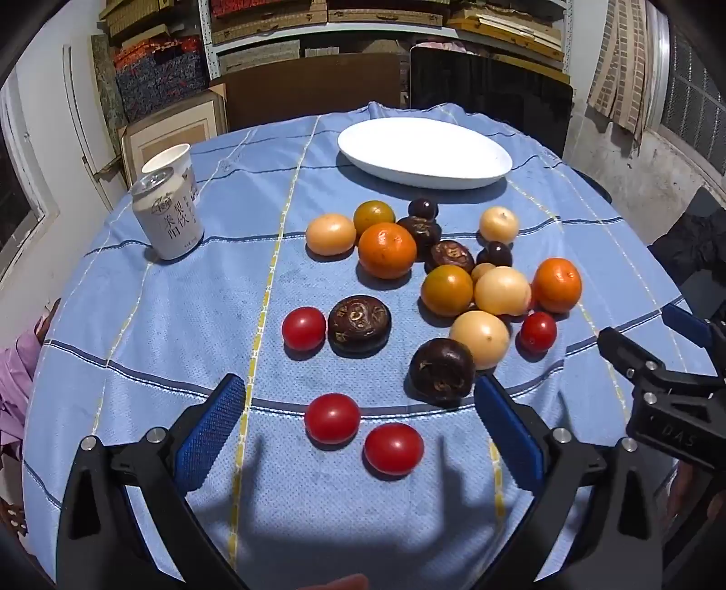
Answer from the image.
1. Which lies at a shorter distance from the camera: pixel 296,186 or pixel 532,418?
pixel 532,418
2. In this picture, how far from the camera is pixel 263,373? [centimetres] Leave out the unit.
18.1
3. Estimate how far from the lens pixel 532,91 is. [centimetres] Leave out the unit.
107.1
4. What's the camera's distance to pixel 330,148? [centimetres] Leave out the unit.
42.1
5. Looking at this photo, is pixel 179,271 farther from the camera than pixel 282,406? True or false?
true
